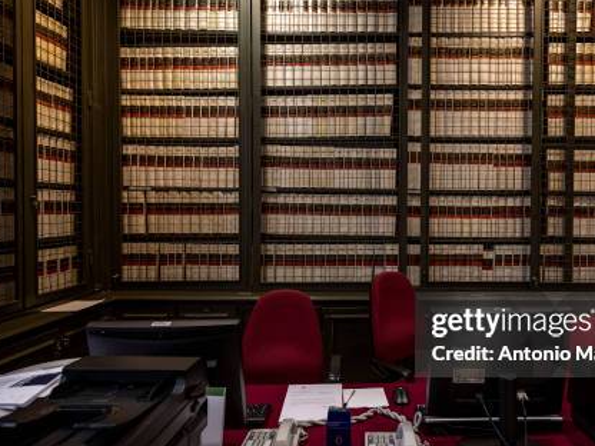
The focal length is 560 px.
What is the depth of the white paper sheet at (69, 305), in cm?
308.6
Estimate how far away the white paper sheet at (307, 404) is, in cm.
204.3
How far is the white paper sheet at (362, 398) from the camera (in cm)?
209.4
